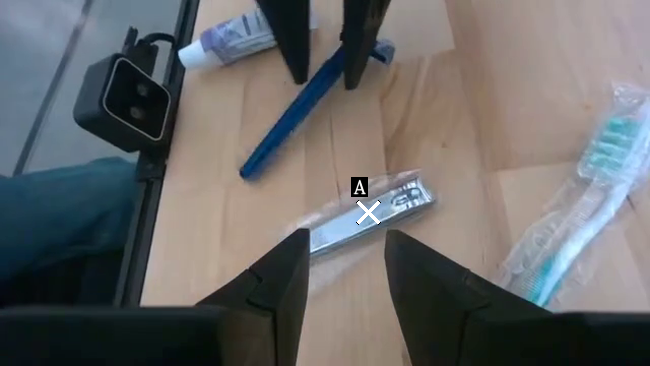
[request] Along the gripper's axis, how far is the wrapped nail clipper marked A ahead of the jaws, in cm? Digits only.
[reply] 5.3
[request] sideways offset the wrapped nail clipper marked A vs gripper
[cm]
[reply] right: 1.1
